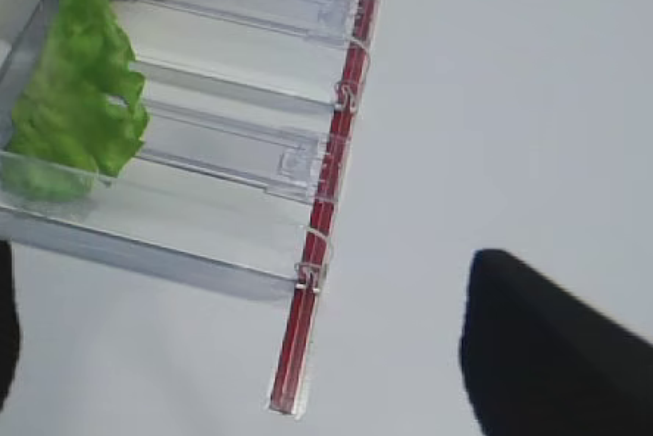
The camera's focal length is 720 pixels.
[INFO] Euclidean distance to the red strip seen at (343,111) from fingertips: 27.5 centimetres
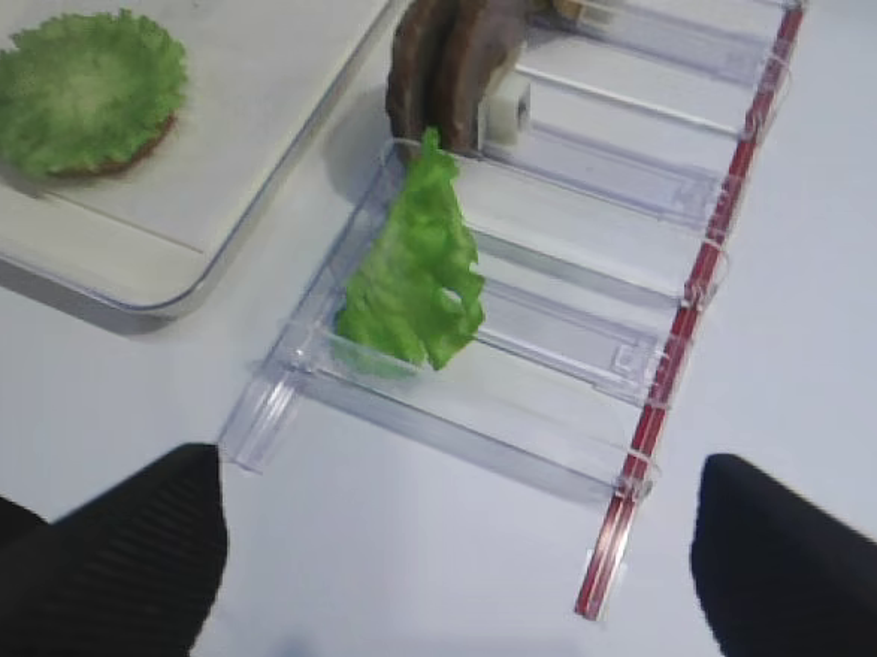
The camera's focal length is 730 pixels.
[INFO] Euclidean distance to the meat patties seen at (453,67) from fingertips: 25.3 centimetres
